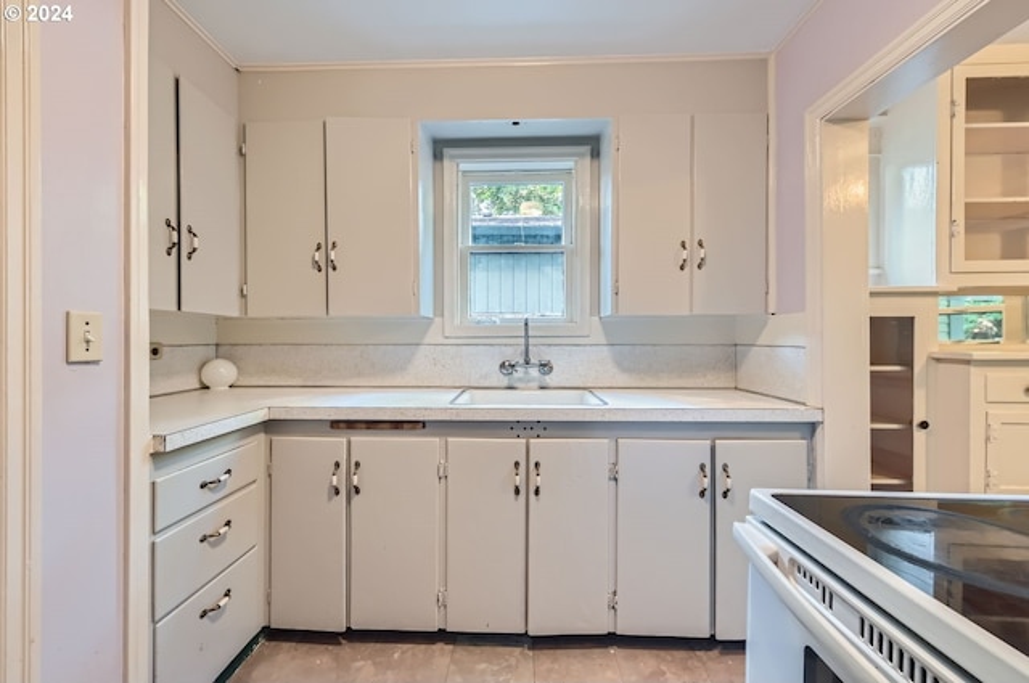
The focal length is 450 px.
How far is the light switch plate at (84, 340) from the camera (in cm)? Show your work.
Edge pixels: (84, 312), (84, 364)
Physical size ≈ 11.8 cm
Apparent size = 364 − 312 = 52 px
Depth = focal length × physical size ÷ apparent size = 450 × 11.8 ÷ 52 = 102.1 cm
